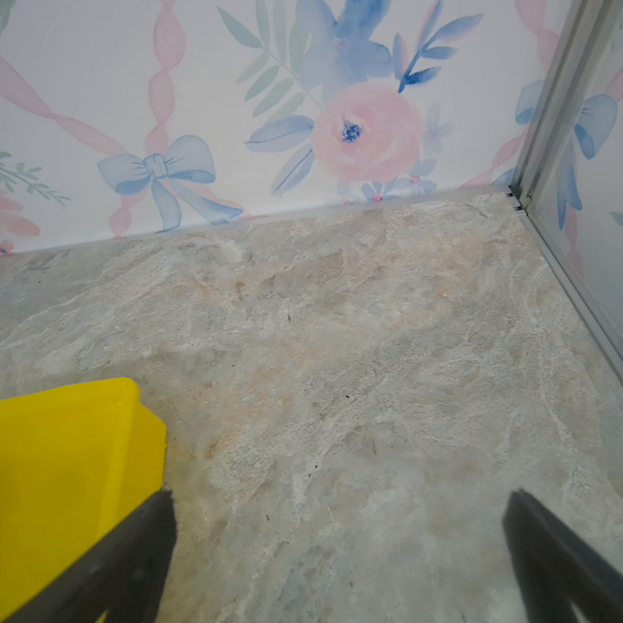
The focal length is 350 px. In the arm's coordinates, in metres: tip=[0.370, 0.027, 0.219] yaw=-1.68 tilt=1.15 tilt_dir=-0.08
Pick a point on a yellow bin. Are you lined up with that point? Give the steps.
Yellow bin: at (1, 485)
Where the gripper would land if it went straight down: (360, 572)
Gap right in the image: about -0.311 m
Gap up in the image: about 0.060 m
Image right, in the arm's axes = (cos(yaw), sin(yaw)) = (cos(-1.68), sin(-1.68)) = (-0.109, -0.994)
Image up, in the arm's axes = (-sin(yaw), cos(yaw)) = (0.994, -0.109)
Move = gap right * image right + gap up * image up = -0.311 * (-0.109, -0.994) + 0.060 * (0.994, -0.109) = (0.094, 0.303) m
Target = tip + move = (0.370, 0.027) + (0.094, 0.303) = (0.464, 0.330) m
Distance to move = sqrt(0.094^2 + 0.303^2) = 0.317 m
Lined up (within 0.02 m)? 0.317 >= 0.02, so no
